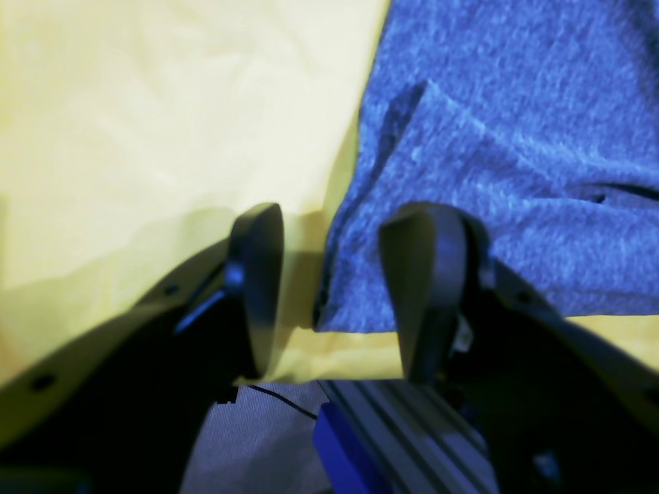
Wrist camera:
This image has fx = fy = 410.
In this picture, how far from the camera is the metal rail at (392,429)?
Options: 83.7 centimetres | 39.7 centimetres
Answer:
39.7 centimetres
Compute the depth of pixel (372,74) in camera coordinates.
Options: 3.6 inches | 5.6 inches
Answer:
5.6 inches
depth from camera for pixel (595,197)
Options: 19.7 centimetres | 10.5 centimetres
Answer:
19.7 centimetres
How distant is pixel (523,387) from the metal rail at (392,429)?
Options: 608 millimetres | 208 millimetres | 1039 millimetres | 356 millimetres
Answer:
356 millimetres
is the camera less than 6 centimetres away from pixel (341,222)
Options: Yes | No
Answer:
No
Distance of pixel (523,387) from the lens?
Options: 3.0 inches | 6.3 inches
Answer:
3.0 inches
